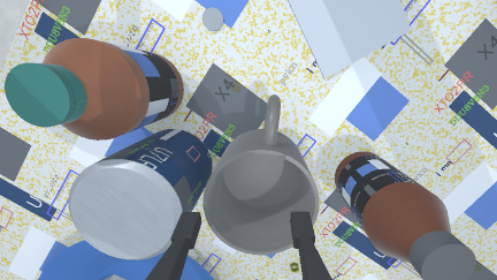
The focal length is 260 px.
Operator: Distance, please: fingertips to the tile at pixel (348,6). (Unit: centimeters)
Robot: Looks like 20.3 centimeters.
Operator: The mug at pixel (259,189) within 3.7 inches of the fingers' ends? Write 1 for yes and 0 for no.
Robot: 0
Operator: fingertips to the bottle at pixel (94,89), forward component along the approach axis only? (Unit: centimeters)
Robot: Approx. 3.0 centimeters.
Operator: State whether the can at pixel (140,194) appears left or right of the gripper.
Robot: Left, that's it.
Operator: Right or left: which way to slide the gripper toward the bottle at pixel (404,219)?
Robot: For the bottle at pixel (404,219), it's right.
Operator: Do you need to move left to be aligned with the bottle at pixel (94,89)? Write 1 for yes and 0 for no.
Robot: 1
